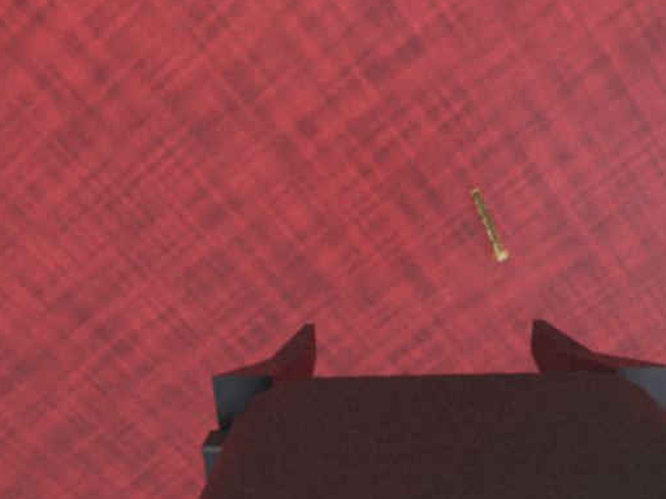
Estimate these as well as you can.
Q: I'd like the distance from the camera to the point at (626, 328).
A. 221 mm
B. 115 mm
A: A
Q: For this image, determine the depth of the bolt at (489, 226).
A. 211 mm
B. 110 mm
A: A
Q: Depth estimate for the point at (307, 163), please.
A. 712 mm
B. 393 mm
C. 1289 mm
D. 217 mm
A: D
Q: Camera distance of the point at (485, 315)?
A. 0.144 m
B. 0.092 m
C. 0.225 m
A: C
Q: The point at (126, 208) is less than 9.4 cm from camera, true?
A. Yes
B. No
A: B
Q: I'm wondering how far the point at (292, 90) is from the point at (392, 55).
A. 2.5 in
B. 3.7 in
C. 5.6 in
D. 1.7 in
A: D
